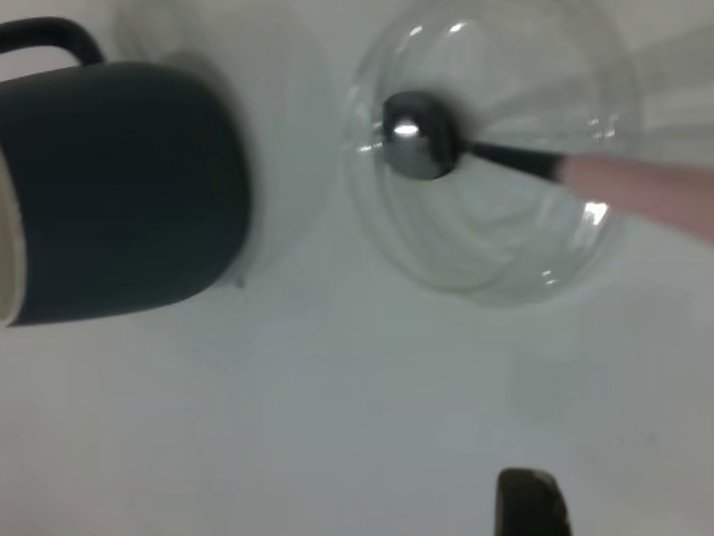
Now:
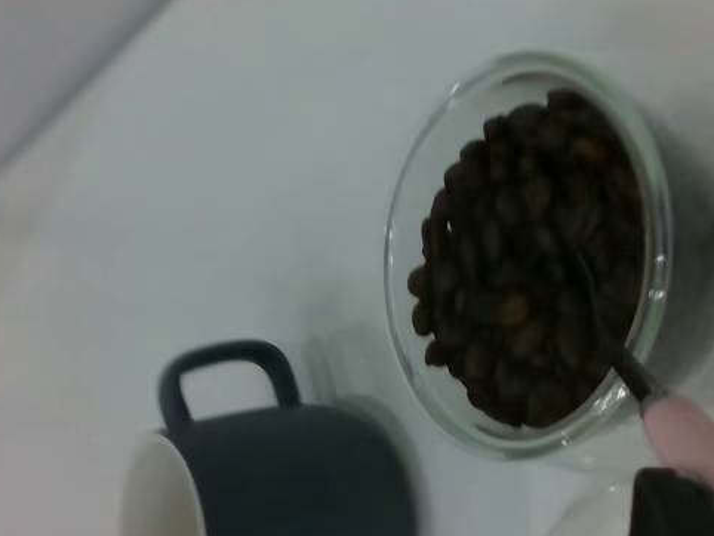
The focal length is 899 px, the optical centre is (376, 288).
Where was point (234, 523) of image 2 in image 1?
[42, 161]
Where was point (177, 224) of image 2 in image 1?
out of view
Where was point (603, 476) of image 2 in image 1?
[394, 28]
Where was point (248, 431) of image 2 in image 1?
[46, 85]
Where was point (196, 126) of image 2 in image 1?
out of view
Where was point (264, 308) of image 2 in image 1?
[68, 7]
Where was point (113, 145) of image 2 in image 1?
out of view
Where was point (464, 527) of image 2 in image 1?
[289, 144]
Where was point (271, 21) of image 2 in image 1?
out of view
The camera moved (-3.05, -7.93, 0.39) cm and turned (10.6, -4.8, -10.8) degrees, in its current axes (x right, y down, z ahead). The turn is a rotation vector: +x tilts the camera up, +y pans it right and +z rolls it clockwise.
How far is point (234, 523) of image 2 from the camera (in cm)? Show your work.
In image 1: (42, 161)
Lens distortion: small
With the camera's turn undone = (42, 161) rotated by (-10.6, 4.8, 10.8) degrees = (142, 278)
Shift in y = 278 - 523 = -245 px
Pixels from centre = 278 - 288 = -10 px
Depth = (focal length * move down - pixels from centre * move ahead) / shift = (899 * (-7.93) - (-10) * 0.39) / (-245) = (-7129.07 - (-3.9)) / (-245) = -7125.17 / (-245) = 29.1 cm
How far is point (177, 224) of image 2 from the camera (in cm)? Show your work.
In image 1: out of view, so can't triangulate
Depth by eye ≈ 51.4 cm
